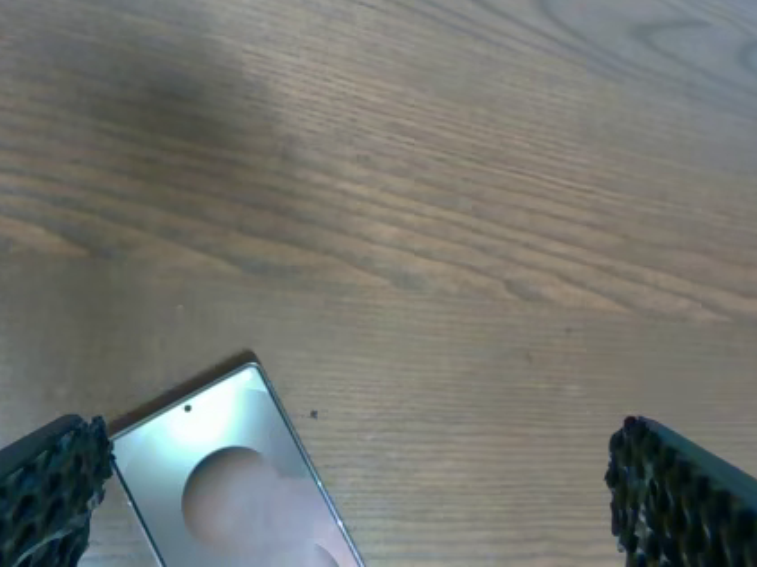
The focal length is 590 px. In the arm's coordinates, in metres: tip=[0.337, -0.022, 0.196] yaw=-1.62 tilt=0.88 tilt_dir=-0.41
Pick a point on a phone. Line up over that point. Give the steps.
Phone: pixel (235, 510)
Where the gripper would land: (191, 452)
Gap right in the image ≈ 0.022 m
Gap up in the image ≈ -0.025 m
Image right, in the arm's axes = (cos(yaw), sin(yaw)) = (cos(-1.62), sin(-1.62)) = (-0.049, -0.999)
Image up, in the arm's axes = (-sin(yaw), cos(yaw)) = (0.999, -0.049)
Move = gap right * image right + gap up * image up = 0.022 * (-0.049, -0.999) + (-0.025) * (0.999, -0.049) = (-0.026, -0.021) m
Goal = tip + move = (0.337, -0.022) + (-0.026, -0.021) = (0.311, -0.043) m
Length of the move = sqrt((-0.026)^2 + (-0.021)^2) = 0.033 m
Lined up before the move (within 0.02 m)? 0.033 >= 0.02, so no
